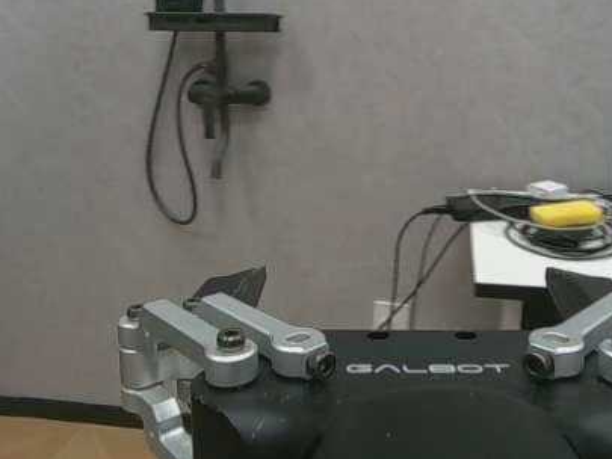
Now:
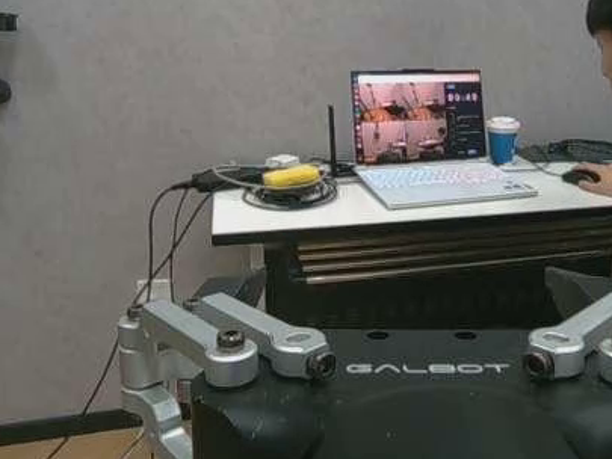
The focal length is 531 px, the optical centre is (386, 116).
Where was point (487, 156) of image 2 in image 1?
out of view
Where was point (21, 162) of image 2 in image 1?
[275, 165]
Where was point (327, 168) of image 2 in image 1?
[609, 206]
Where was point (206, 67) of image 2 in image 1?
[466, 75]
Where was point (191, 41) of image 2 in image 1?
[452, 45]
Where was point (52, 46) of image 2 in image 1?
[311, 48]
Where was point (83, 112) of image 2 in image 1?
[336, 118]
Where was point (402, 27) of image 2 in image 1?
out of view
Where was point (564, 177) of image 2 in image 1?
out of view
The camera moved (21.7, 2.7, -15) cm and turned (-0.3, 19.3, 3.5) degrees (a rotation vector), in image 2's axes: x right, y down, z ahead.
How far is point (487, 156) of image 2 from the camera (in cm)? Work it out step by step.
In image 1: out of view, so can't triangulate
Depth ~ 131.2 cm
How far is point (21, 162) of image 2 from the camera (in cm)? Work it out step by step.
In image 1: (275, 165)
Lens distortion: too large to triangulate
Depth ~ 119.7 cm
